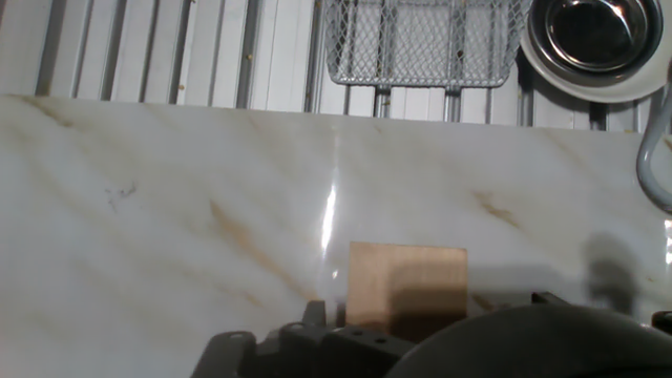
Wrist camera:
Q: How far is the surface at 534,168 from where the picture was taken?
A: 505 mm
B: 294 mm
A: B
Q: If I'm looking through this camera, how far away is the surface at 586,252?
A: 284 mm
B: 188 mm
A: A
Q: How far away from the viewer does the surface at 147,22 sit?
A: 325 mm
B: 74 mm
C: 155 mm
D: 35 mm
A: A
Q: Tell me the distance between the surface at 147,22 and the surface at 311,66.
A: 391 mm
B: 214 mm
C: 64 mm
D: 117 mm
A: D
